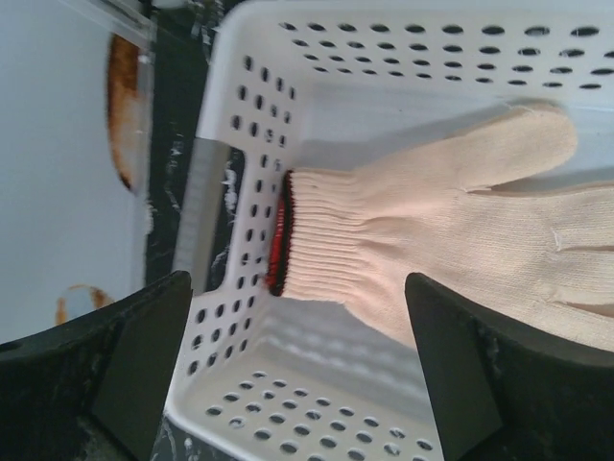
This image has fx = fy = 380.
Input: Horizontally speaking, is the glove right of the tool tip?
Output: yes
Input: What is the remaining forward travel for the fingers to reach the glove? [centimetres] Leave out the unit.
Output: 3.2
